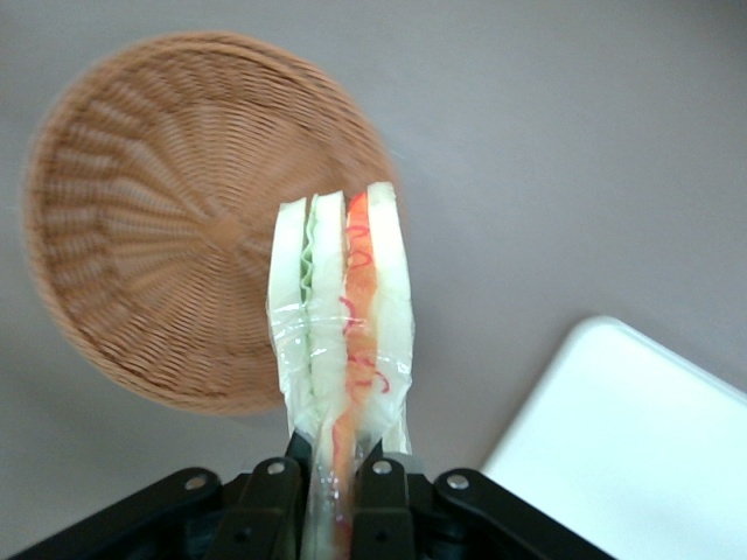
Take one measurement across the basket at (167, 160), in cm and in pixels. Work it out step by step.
Real size ≈ 28.8 cm
Edge pixels: (106, 375), (271, 46)
Apparent size = √((271 - 106)² + (375 - 46)²) = 368 px
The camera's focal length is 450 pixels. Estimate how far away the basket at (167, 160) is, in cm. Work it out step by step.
Depth = focal length · real size / apparent size = 450 · 28.8 / 368 = 35.2 cm
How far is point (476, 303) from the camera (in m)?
0.419
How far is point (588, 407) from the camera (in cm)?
43.6
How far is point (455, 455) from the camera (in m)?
0.443
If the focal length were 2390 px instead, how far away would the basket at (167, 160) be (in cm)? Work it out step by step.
Depth = focal length · real size / apparent size = 2390 · 28.8 / 368 = 187.0 cm
